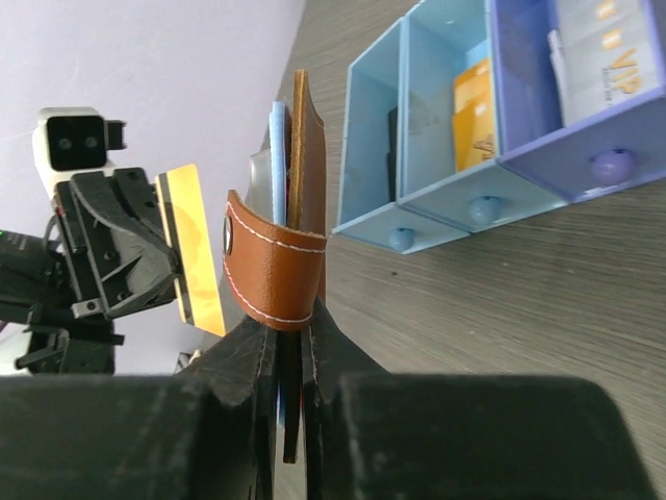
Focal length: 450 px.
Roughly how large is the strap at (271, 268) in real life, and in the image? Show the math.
Actual size ≈ 2.5 cm
Edges: (224, 244), (316, 292)
Apparent size = √((316 - 224)² + (292 - 244)²) = 104 px
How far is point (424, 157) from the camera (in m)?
0.321
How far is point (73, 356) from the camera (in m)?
0.376
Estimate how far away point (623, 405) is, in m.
0.229
